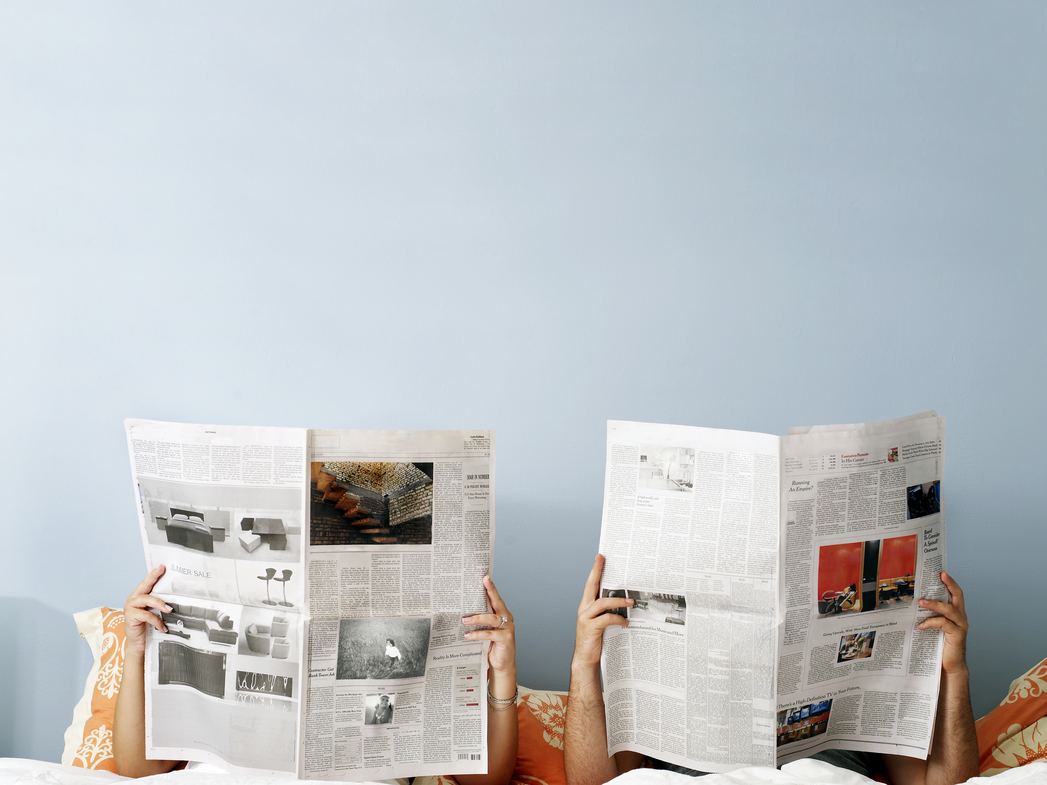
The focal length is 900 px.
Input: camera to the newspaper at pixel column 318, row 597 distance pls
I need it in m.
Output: 1.448 metres.
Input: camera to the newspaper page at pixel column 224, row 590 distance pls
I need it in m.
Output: 1.456 metres.
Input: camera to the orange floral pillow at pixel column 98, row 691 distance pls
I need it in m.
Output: 1.717 metres.
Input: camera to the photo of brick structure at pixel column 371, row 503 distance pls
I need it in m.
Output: 1.444 metres.
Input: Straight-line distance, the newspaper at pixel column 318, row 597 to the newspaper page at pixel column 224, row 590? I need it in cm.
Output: 15.3 centimetres.
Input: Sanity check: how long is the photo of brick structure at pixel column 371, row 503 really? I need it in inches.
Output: 7.6 inches.
